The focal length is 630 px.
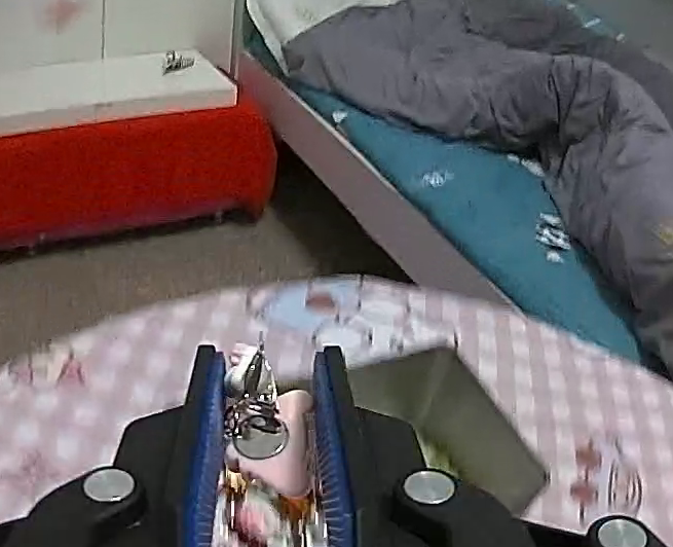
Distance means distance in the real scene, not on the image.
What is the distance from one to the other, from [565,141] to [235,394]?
1196mm

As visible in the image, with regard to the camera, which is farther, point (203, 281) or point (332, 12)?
point (332, 12)

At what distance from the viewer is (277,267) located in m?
1.58

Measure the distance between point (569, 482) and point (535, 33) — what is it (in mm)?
1485

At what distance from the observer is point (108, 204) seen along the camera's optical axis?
1417mm

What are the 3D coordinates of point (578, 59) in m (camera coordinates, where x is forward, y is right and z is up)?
(1.107, 0.473, 0.396)

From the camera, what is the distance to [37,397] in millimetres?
317

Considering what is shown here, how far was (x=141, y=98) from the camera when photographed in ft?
4.48

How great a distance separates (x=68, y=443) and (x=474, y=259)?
0.81 m

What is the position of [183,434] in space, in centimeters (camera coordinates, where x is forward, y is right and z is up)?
(9.3, -2.3, -2.5)

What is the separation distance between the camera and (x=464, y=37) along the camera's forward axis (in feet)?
4.88

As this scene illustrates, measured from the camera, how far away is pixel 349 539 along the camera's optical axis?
7.8 cm

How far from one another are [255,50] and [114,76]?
15.10 inches

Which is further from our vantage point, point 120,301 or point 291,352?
point 120,301

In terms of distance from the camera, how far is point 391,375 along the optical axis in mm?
307

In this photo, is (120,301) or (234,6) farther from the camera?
(234,6)

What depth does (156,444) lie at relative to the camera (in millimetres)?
92

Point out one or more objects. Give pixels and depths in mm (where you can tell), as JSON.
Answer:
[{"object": "silver keyring charm", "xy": [261, 413]}, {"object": "metal tin", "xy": [461, 429], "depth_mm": 309}, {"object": "pink checked table", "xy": [657, 398], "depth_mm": 389}]
